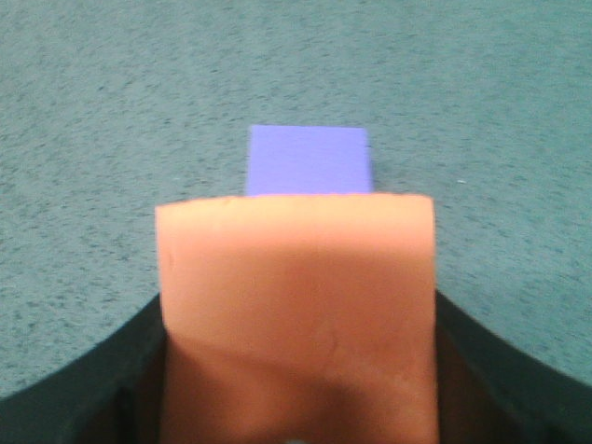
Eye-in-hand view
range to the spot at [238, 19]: 36.4 centimeters
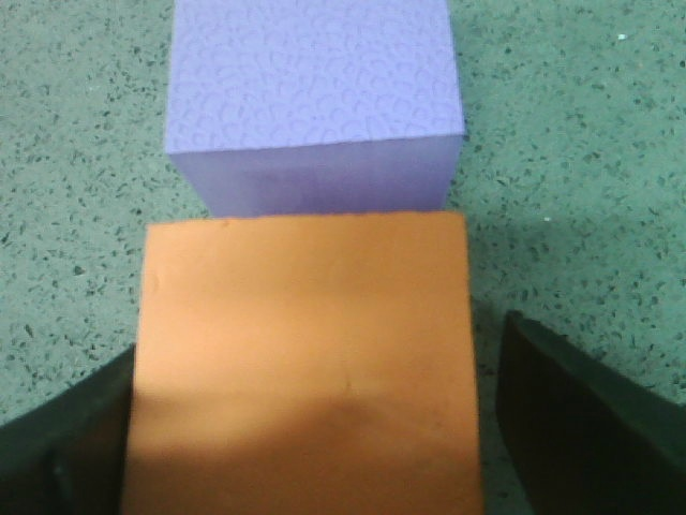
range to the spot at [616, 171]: 16.2 centimeters
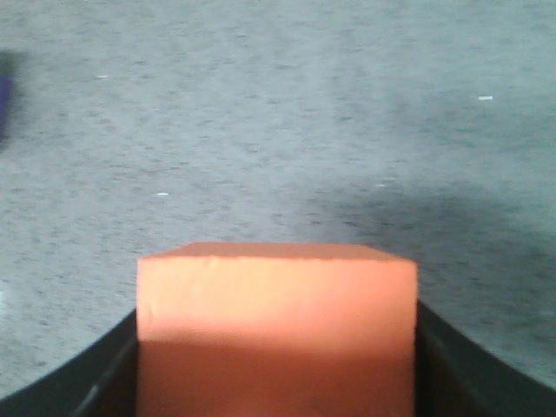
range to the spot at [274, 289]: 8.6 centimeters
